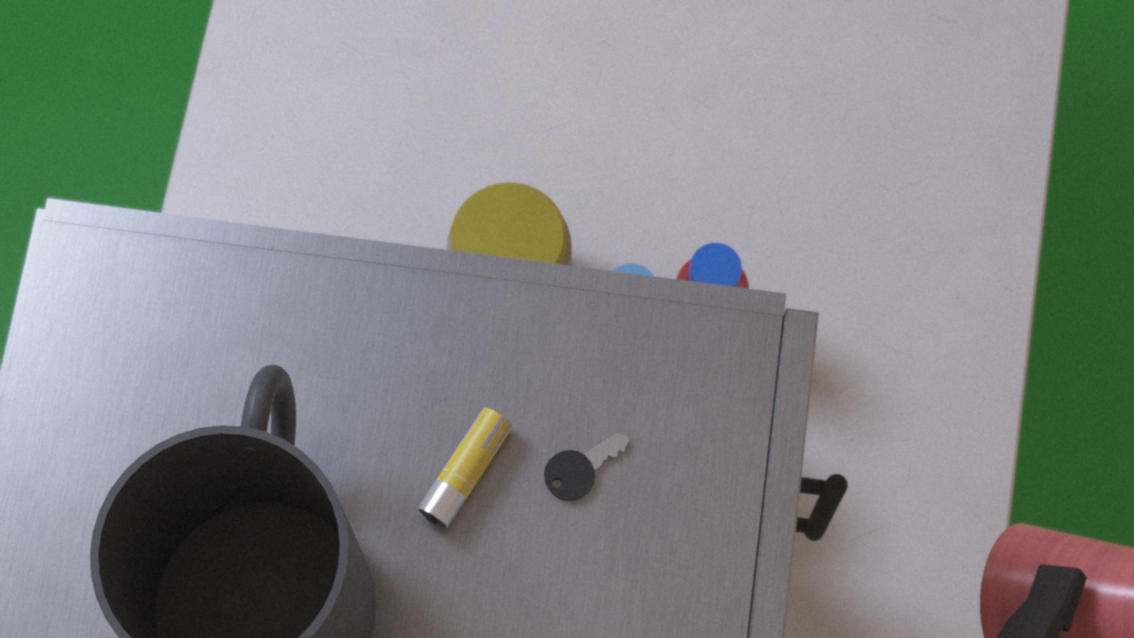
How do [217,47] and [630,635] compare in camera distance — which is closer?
[630,635]

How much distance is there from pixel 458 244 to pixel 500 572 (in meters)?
0.437

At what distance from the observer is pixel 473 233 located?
1289 millimetres

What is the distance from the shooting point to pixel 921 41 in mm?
1439

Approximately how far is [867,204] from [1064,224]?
1002mm

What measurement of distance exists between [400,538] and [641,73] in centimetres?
61.7

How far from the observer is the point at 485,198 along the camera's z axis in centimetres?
129.6

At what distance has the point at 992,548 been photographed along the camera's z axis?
1.031 meters

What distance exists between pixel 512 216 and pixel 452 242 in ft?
0.128

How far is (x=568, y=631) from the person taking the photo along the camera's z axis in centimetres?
86.9

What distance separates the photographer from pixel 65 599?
87.4 cm

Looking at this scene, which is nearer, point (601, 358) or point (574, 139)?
point (601, 358)

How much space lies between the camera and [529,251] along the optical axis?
1285mm

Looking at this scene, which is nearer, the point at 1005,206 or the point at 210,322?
the point at 210,322

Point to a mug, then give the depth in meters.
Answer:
[231,536], 0.878 meters

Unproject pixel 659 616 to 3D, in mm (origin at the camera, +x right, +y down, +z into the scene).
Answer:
(37, 119, 871)

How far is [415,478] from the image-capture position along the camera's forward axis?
0.889 m

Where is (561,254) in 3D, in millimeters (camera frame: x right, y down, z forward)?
(-3, -38, 1285)
